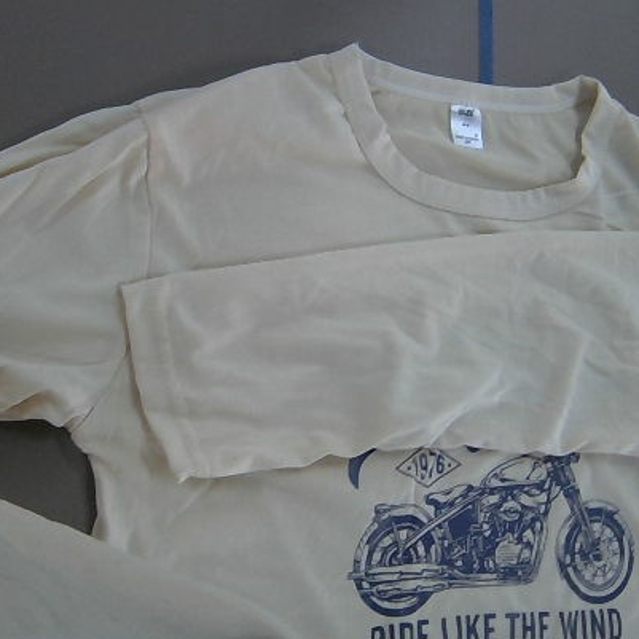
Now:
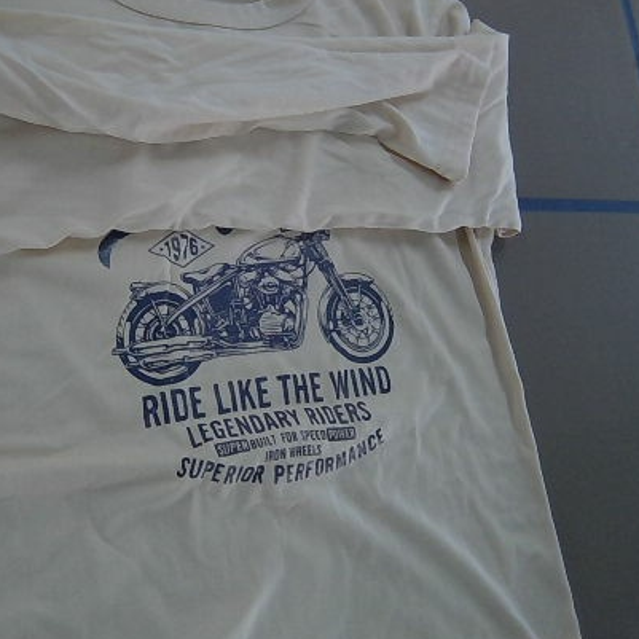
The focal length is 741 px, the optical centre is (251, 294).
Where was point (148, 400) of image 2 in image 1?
[377, 632]
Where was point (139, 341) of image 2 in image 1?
[375, 566]
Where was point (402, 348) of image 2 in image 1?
[638, 589]
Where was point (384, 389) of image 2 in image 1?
[614, 636]
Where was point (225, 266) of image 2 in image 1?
[469, 488]
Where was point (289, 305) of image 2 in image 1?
[528, 534]
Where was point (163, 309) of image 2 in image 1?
[403, 534]
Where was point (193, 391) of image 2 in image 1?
[421, 624]
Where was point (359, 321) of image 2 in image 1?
[597, 555]
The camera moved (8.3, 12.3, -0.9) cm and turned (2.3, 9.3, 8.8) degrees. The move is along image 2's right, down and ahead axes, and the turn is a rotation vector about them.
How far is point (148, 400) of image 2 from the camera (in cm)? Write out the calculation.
Match in image 1: (377, 632)
Lens distortion: small
With the camera's turn undone = (377, 632) rotated by (-2.3, -9.3, -8.8) degrees = (309, 647)
Shift in y = 647 - 400 = 247 px
Pixels from centre = 647 - 294 = 353 px
Depth = (focal length × move down - pixels from centre × move ahead) / shift = (741 × 12.3 - 353 × (-0.9)) / 247 = (9114.3 - (-317.7)) / 247 = 9432 / 247 = 38.2 cm
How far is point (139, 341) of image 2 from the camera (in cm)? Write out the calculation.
Match in image 1: (375, 566)
Lens distortion: small
With the camera's turn undone = (375, 566) rotated by (-2.3, -9.3, -8.8) degrees = (297, 582)
Shift in y = 582 - 341 = 241 px
Pixels from centre = 582 - 294 = 288 px
Depth = (focal length × move down - pixels from centre × move ahead) / shift = (741 × 12.3 - 288 × (-0.9)) / 241 = (9114.3 - (-259.2)) / 241 = 9373.5 / 241 = 38.9 cm
